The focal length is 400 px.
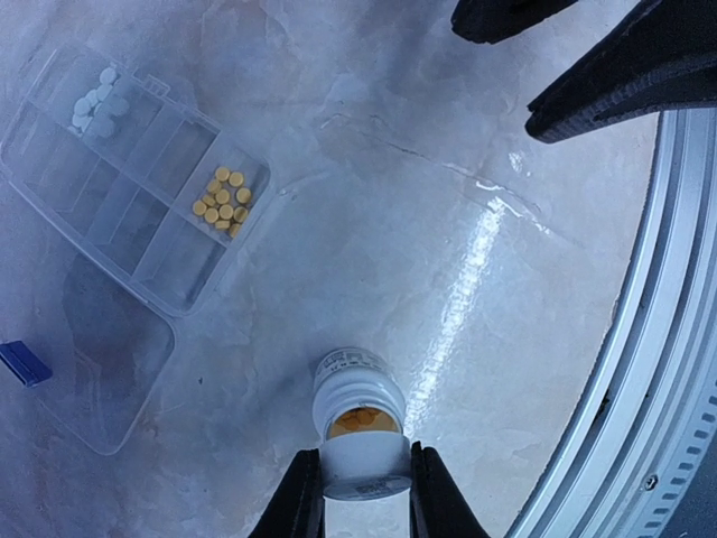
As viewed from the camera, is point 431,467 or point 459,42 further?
point 459,42

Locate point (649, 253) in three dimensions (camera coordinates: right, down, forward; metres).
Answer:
(0.140, -0.008, 0.157)

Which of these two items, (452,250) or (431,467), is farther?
(452,250)

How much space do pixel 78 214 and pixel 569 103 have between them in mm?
176

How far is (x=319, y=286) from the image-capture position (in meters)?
0.15

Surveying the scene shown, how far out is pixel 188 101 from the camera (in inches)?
5.50

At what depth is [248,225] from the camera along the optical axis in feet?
0.47

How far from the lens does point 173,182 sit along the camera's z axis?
0.462ft

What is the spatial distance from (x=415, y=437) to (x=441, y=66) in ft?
0.50

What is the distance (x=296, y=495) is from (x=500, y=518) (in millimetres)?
142

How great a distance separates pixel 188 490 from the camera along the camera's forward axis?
0.483 feet

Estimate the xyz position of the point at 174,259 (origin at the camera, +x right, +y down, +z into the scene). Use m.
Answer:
(-0.072, -0.004, 0.142)

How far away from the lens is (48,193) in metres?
0.14

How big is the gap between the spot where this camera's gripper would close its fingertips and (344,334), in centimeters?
6.1

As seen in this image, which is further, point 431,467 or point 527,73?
point 527,73

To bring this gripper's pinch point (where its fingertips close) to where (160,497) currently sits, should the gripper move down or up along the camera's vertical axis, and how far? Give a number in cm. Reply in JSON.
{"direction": "down", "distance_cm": 5.5}

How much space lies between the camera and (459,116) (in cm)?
14.8

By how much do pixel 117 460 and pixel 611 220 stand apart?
252 mm

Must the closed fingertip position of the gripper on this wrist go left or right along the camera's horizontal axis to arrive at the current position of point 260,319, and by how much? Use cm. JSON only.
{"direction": "left", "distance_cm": 3.9}

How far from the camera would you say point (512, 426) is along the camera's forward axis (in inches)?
6.14

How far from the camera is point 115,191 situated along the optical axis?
0.14m

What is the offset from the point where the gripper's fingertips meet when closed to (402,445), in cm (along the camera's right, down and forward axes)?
(0.9, -0.8, -0.4)

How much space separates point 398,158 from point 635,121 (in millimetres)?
127

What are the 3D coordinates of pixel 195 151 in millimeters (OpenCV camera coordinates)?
(-64, -46, 141)

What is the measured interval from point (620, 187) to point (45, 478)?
323mm
